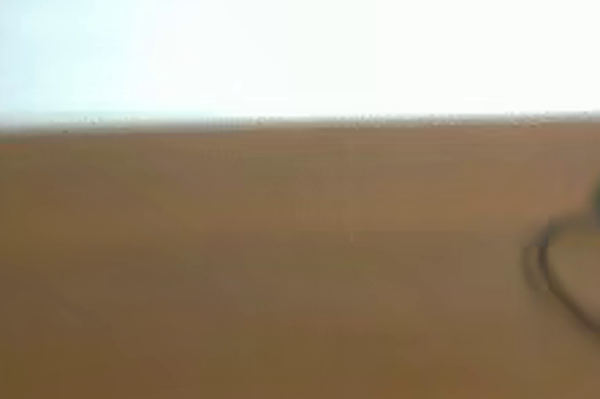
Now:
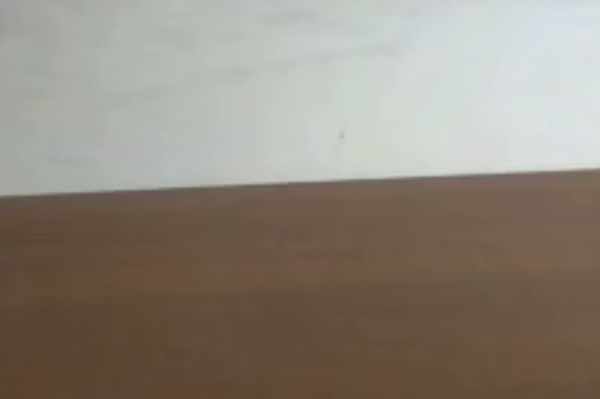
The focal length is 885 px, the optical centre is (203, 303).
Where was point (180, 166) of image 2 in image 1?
[69, 108]
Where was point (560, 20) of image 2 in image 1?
[396, 1]
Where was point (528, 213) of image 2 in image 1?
[355, 166]
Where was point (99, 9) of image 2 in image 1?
out of view
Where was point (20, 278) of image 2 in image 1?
out of view
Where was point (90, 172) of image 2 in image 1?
out of view
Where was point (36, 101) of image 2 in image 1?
out of view
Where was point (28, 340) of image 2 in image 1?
out of view
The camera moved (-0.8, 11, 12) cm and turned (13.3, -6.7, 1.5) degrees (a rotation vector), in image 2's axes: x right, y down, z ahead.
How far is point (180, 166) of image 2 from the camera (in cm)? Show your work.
Same point in image 1: (69, 108)
Lens distortion: small
With the camera's turn undone = (69, 108) rotated by (-13.3, 6.7, -1.5) degrees = (174, 320)
Shift in y = 320 − 166 = 154 px
Pixels from centre = 320 − 303 = 17 px
Depth = (focal length × move down − pixels from centre × move ahead) / shift = (885 × 11 − 17 × 12) / 154 = (9735 − 204) / 154 = 9531 / 154 = 61.9 cm
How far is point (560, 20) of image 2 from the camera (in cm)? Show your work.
Same point in image 1: (396, 1)
Lens distortion: small
With the camera's turn undone = (396, 1) rotated by (-13.3, 6.7, -1.5) degrees = (490, 205)
Shift in y = 205 − 20 = 185 px
Pixels from centre = 205 − 303 = -98 px
Depth = (focal length × move down − pixels from centre × move ahead) / shift = (885 × 11 − (-98) × 12) / 185 = (9735 − (-1176)) / 185 = 10911 / 185 = 59.0 cm
